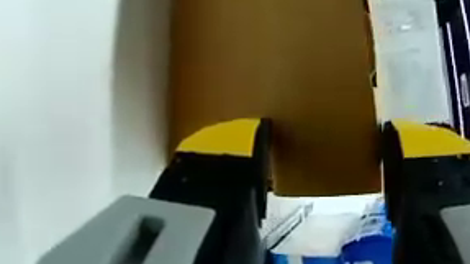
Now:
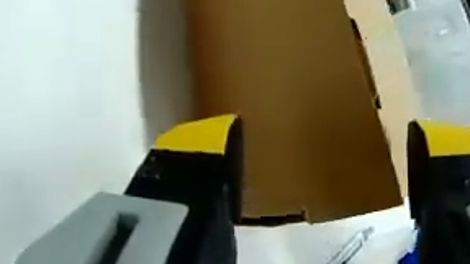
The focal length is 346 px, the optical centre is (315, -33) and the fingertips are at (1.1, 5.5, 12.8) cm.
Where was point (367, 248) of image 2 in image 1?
[307, 225]
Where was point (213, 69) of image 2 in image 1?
[197, 35]
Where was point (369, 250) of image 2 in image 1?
[308, 227]
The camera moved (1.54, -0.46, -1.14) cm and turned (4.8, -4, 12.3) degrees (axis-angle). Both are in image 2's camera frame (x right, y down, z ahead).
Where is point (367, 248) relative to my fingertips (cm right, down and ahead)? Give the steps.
In image 1: (307, 225)
Lens distortion: significant, but it mostly cancels in the depth
With the camera's turn undone = (307, 225) rotated by (-4.8, 4, -12.3) degrees = (394, 268)
Parallax in x = 394 - 367 = 27 px
Pixels from centre = 394 - 315 = 79 px
Depth = (focal length * move right - pixels from centre * move ahead) / parallax = (346 * 1.54 - 79 * (-1.14)) / 27 = (532.84 - (-90.06)) / 27 = 622.9 / 27 = 23.1 cm
Right of the camera ~ 4.7 cm
Down from the camera ~ 25.2 cm
From the fingertips = (right, down, depth) - fingertips = (4.7, 25.2, 23.1) - (1.1, 5.5, 12.8) = (3.6, 19.7, 10.3) cm
Between the fingers? no
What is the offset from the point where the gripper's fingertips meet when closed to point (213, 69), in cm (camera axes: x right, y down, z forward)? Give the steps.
In image 1: (197, 35)
Lens distortion: small
With the camera's turn undone = (197, 35) rotated by (-4.8, 4, -12.3) degrees = (241, 85)
Parallax in x = 241 - 213 = 28 px
Pixels from centre = 241 - 315 = -74 px
Depth = (focal length * move right - pixels from centre * move ahead) / parallax = (346 * 1.54 - (-74) * (-1.14)) / 28 = (532.84 - 84.36) / 28 = 448.48 / 28 = 16.0 cm
Right of the camera ~ -5.0 cm
Down from the camera ~ 5.1 cm
From the fingertips = (right, down, depth) - fingertips = (-5.0, 5.1, 16.0) - (1.1, 5.5, 12.8) = (-6.1, -0.4, 3.2) cm
Between the fingers? no
